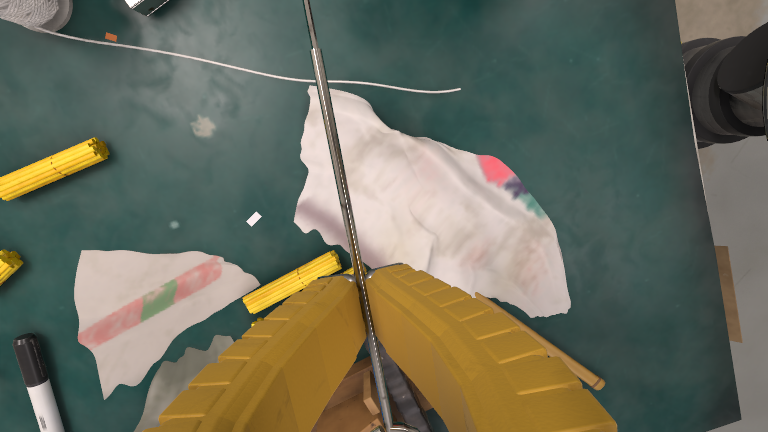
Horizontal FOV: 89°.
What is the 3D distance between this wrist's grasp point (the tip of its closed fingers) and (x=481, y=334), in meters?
0.074

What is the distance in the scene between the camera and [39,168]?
0.337 meters

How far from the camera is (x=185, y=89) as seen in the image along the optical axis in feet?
1.136

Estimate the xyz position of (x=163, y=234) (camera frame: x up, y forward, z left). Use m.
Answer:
(-0.018, 0.372, 0.210)

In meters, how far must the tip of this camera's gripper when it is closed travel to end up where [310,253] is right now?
0.228

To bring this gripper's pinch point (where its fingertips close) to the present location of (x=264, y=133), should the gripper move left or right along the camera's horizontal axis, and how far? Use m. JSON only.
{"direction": "left", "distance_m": 0.102}

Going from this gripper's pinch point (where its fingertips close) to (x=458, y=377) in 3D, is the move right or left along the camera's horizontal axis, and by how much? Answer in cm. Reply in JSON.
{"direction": "right", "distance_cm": 2.4}

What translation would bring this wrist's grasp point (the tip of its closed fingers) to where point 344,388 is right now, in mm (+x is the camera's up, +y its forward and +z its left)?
(-136, 228, 32)

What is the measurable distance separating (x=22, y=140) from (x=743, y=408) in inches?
78.90

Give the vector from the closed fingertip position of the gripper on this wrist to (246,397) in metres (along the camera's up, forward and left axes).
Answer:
(-0.007, -0.072, 0.025)

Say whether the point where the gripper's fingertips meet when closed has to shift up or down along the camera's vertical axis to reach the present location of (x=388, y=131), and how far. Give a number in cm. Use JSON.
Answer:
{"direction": "up", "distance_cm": 11.0}

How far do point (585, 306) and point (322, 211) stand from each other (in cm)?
28.9

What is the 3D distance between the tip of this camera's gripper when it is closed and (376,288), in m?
0.022

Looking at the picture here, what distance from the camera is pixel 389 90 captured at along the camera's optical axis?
0.355m

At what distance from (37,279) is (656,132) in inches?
24.00

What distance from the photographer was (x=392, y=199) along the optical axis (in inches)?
14.73

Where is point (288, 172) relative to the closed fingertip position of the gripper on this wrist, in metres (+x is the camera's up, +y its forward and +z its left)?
(0.077, 0.201, 0.082)

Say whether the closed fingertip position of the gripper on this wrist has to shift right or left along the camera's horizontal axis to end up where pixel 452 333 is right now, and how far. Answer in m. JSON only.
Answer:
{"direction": "right", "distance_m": 0.025}

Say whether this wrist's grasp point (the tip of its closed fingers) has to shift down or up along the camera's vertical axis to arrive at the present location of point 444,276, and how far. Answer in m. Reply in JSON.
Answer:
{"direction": "down", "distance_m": 0.024}

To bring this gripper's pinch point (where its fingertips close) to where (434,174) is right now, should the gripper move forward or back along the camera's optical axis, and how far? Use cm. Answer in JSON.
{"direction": "forward", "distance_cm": 19.6}
